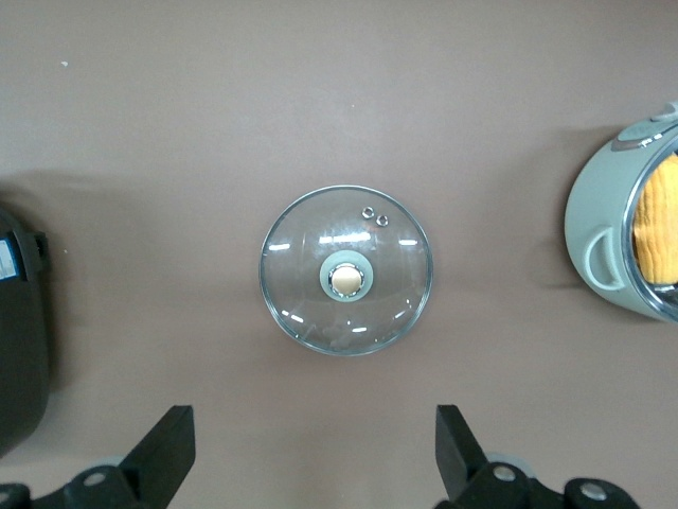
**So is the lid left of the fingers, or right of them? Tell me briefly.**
Pretty sure it's right.

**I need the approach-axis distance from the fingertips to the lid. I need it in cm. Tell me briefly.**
Looks like 38.1 cm.

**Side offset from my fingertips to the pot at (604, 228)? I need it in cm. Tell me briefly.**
29.8 cm to the right.

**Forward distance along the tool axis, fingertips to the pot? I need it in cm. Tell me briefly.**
It's 29.2 cm.

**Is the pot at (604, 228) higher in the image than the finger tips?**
Yes.

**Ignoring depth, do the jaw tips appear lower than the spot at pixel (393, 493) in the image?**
No.

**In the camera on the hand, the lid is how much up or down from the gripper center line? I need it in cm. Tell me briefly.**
I'd say 1.3 cm up.

